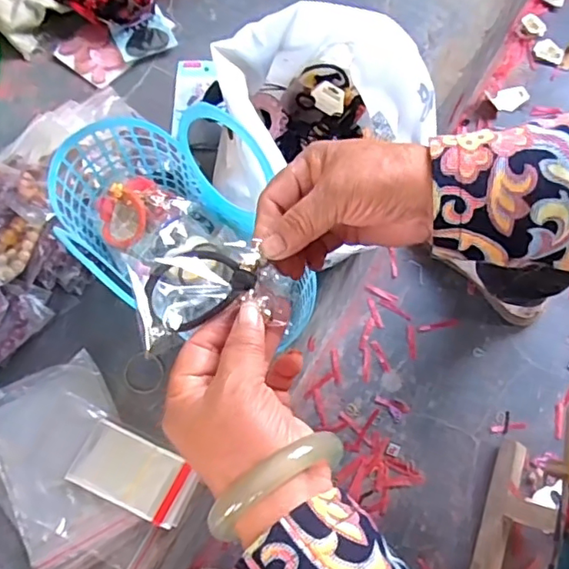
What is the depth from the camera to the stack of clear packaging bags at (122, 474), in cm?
56.8
